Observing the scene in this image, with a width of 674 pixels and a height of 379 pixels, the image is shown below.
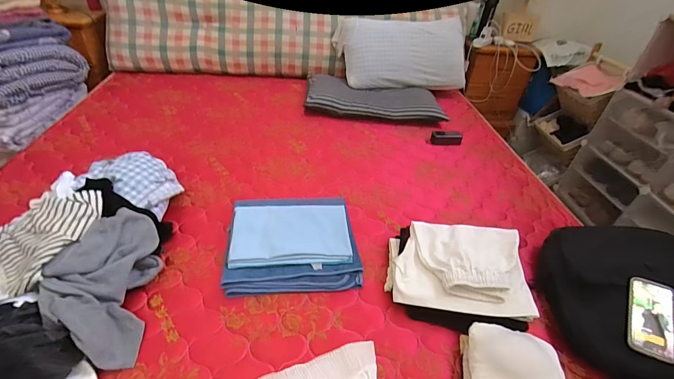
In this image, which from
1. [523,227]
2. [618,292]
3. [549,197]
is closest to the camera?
[618,292]

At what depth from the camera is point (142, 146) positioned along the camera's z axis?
1317 millimetres

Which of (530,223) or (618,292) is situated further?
(530,223)

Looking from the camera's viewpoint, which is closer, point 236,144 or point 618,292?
point 618,292

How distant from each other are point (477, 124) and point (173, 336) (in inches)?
61.30

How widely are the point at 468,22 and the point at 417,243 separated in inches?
65.06

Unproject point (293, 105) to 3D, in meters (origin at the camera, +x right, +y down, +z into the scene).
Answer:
(-0.216, -0.422, 1.659)

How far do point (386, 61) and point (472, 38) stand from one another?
646 millimetres

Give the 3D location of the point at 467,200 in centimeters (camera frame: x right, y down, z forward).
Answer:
(48.4, 3.9, 124.0)

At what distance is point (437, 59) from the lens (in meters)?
1.794

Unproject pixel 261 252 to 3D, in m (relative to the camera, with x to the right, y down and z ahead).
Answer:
(-0.196, 0.164, 0.862)

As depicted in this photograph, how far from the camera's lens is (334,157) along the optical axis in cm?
134.9

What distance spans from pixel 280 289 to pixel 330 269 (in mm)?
135

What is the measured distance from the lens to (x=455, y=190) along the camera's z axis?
1280 millimetres

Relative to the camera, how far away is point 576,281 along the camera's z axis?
839mm

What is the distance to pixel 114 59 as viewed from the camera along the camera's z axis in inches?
69.07

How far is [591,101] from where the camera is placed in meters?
1.675

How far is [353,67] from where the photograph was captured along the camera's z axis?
171.9cm

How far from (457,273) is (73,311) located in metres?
0.803

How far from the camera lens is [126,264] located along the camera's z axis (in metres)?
0.784

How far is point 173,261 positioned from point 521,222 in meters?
1.087

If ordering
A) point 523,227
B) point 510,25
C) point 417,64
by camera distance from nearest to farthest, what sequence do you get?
point 523,227 → point 417,64 → point 510,25

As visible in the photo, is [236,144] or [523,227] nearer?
[523,227]
